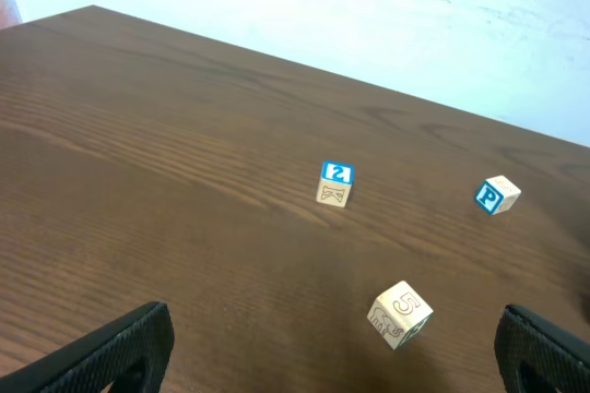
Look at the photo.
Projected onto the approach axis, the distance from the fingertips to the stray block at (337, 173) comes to 24.1 cm.
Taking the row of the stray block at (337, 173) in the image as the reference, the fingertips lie below it.
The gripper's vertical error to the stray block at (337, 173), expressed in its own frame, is 5.5 cm down.
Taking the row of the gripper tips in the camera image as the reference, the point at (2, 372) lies below it.
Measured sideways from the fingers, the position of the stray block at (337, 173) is 0.5 cm to the right.
